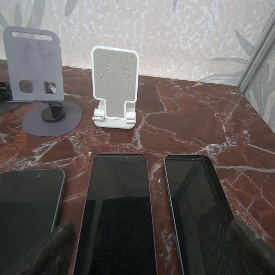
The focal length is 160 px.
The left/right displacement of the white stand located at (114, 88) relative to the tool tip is five centimetres to the left.
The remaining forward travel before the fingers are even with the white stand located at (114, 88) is eighteen centimetres.
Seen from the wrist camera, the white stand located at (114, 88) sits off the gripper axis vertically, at five centimetres up.
